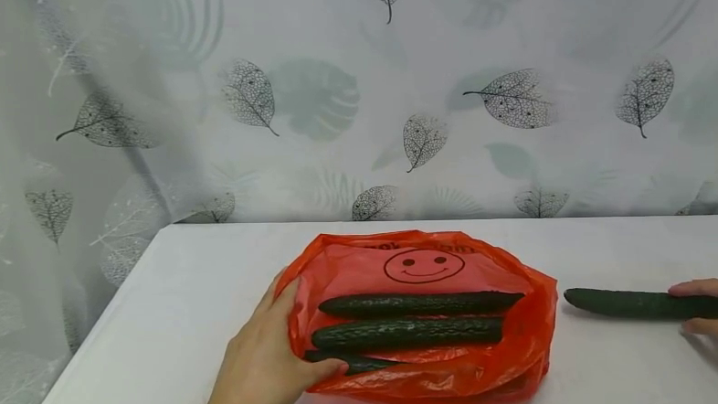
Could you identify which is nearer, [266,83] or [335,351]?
[335,351]

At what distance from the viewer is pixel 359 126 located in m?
0.662

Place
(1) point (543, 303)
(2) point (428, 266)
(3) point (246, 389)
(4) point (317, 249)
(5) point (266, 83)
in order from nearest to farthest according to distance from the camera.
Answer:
1. (3) point (246, 389)
2. (1) point (543, 303)
3. (4) point (317, 249)
4. (2) point (428, 266)
5. (5) point (266, 83)

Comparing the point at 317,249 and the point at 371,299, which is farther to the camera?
the point at 371,299

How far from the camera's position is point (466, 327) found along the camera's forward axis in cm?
53.1

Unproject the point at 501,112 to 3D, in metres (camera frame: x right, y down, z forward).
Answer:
(0.211, -0.146, 0.611)

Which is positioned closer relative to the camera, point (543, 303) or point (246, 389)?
point (246, 389)

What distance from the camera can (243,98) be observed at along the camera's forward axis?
653 millimetres

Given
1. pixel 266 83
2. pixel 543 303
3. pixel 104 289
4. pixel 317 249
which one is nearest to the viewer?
pixel 543 303

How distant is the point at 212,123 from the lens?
675mm

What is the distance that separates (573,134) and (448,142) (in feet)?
0.623

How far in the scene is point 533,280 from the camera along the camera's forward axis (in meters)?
0.422

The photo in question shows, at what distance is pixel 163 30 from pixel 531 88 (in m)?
0.489

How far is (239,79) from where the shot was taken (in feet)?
2.068

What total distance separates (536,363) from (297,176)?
18.90 inches

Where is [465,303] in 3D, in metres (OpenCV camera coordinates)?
(0.142, 0.150, 0.570)

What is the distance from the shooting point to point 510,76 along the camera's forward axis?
0.571 m

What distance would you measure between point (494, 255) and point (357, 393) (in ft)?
0.670

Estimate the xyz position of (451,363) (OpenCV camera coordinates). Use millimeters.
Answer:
(93, 179, 434)

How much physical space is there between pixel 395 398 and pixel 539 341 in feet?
0.513

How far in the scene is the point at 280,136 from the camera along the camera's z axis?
692mm

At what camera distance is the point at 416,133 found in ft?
2.046

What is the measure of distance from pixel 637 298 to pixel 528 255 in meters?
0.160
